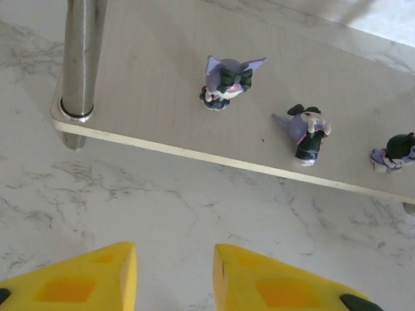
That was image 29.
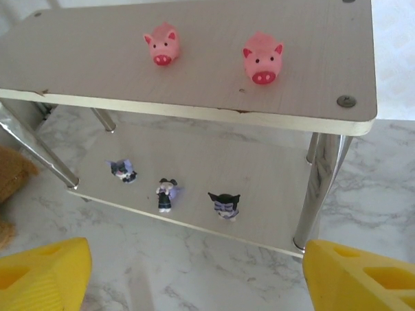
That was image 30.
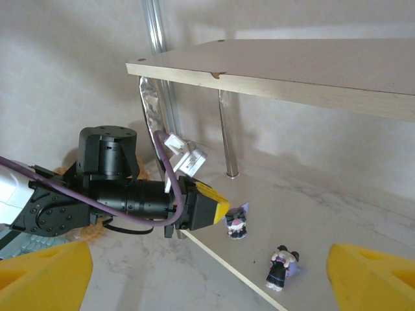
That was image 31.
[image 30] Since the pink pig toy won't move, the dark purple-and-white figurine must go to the right in the image to meet it.
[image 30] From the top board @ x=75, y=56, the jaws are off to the right as seen in the photo.
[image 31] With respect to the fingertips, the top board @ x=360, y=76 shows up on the right side of the frame.
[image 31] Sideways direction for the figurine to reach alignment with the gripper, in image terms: left.
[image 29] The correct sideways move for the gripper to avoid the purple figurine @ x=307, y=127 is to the left.
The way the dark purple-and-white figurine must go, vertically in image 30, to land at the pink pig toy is up.
